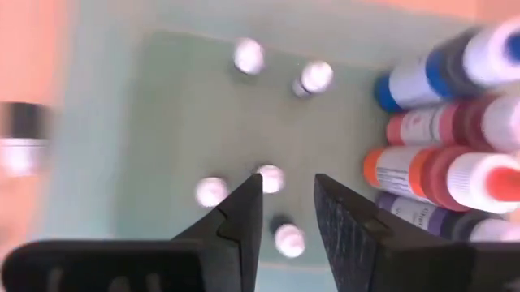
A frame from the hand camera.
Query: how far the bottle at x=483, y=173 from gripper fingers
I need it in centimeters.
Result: 9.2
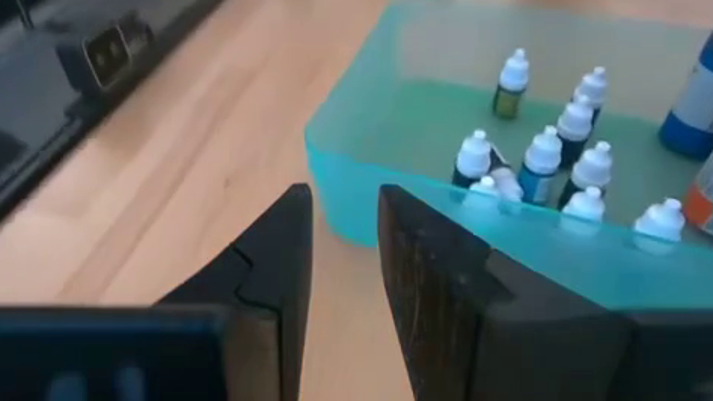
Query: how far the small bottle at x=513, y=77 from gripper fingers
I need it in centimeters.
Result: 24.4
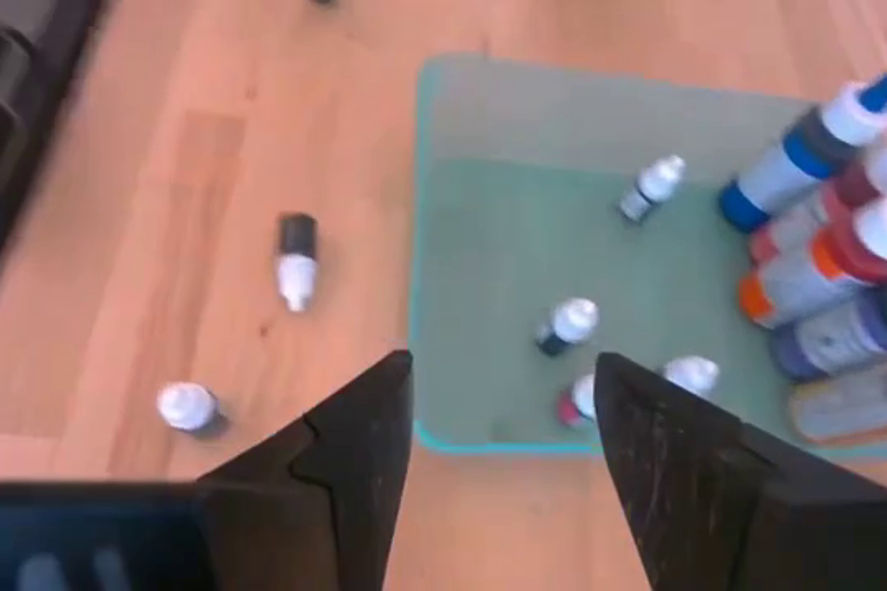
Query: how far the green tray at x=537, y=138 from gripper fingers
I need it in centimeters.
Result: 24.6
